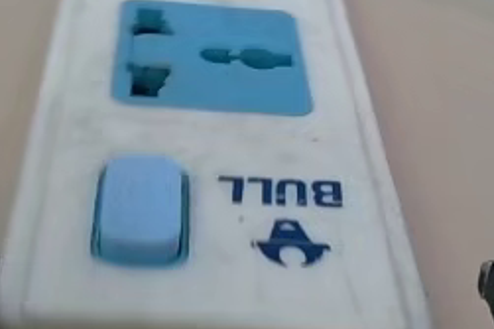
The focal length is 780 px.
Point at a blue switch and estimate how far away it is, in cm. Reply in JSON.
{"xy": [140, 213], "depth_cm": 10.1}
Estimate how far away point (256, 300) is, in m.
0.097
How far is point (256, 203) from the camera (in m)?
0.108
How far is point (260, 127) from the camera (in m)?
0.121
